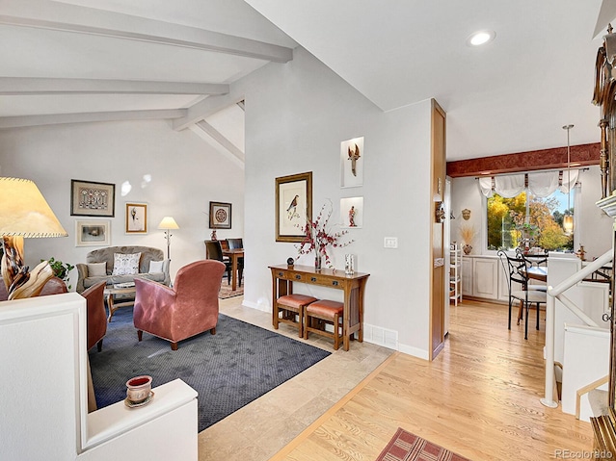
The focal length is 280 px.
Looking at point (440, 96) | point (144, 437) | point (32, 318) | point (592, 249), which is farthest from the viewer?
point (592, 249)

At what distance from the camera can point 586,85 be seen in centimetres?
260

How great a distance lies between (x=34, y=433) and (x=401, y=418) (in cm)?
200

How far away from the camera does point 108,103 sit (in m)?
4.76

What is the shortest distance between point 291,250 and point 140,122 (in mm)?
4619

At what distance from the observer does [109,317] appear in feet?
13.8

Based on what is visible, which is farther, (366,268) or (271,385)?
(366,268)

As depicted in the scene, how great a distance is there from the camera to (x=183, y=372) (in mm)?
2607

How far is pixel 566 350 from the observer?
6.86 feet

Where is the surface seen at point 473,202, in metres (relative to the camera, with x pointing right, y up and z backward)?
(3.30, 0.56, -5.67)

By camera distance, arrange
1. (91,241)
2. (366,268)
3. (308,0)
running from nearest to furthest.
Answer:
(308,0), (366,268), (91,241)

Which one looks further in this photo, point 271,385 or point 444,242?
point 444,242

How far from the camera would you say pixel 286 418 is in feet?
6.56

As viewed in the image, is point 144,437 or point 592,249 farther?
point 592,249

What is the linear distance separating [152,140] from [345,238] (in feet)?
16.8

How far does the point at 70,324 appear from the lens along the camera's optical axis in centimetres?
103

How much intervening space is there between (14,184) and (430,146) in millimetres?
3048

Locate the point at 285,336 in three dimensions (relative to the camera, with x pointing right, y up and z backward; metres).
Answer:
(-0.27, -1.30, -3.49)

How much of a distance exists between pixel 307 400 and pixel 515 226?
5119mm

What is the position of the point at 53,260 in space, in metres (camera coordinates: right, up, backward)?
(-4.38, -0.52, -4.91)

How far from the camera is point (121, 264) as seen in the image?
5.28 meters

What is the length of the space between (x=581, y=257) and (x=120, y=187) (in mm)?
8258

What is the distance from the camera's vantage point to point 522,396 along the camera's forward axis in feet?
7.45
